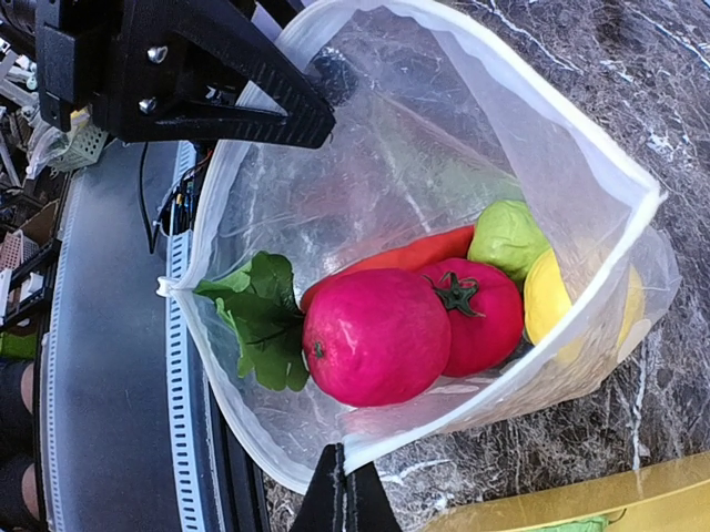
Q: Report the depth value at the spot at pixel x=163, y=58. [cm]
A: 9.6
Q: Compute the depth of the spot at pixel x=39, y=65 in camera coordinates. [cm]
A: 8.3
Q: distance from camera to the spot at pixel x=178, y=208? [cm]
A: 50.1
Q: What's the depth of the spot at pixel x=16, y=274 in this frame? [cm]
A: 69.5
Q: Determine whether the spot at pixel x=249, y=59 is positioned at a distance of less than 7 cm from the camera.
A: No
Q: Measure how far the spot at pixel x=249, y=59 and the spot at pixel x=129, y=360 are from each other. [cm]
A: 47.7
